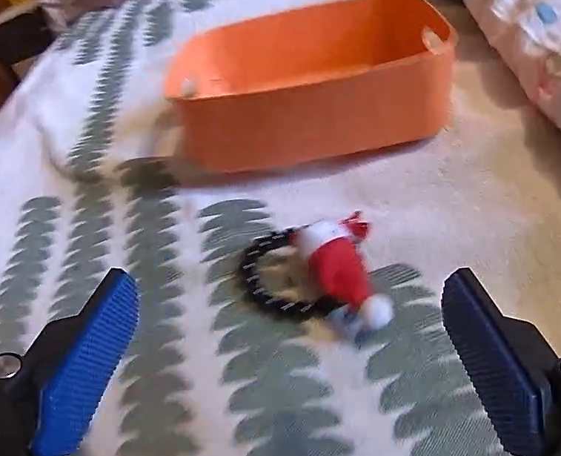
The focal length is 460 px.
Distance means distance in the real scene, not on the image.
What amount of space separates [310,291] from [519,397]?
16.5cm

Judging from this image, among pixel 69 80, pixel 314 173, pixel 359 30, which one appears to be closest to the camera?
pixel 314 173

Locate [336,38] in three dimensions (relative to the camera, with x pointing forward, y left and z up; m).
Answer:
(0.373, -0.049, 0.163)

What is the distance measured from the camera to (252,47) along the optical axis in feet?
1.24

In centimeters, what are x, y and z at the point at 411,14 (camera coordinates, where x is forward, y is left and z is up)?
(33.4, -10.8, 17.1)

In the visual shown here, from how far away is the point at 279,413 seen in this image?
19.2 cm

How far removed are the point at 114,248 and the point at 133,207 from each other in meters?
0.04

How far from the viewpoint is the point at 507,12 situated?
12.00 inches

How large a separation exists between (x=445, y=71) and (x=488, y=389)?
0.746 feet

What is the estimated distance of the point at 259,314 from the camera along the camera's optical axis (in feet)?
0.76

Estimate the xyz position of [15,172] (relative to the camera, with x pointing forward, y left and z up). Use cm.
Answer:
(43.9, 28.9, 5.0)

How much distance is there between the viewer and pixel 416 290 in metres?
0.22

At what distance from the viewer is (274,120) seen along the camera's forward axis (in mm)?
277

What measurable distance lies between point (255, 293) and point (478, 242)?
0.12 metres

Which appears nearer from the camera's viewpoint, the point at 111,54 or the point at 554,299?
the point at 554,299

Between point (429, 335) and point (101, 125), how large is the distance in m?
0.41

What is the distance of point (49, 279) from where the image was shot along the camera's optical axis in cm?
32.2

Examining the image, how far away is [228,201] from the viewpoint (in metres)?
0.32

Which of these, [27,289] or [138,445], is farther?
[27,289]

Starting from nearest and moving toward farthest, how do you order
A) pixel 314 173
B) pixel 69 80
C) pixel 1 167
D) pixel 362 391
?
pixel 362 391, pixel 314 173, pixel 1 167, pixel 69 80

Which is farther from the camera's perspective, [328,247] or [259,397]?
[328,247]

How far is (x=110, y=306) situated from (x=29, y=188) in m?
0.38

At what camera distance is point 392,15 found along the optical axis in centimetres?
35.0
